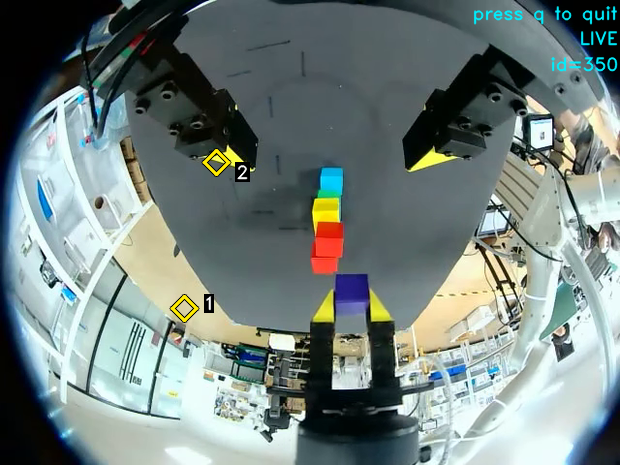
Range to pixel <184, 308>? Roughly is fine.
2654 millimetres
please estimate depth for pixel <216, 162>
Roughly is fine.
280 millimetres
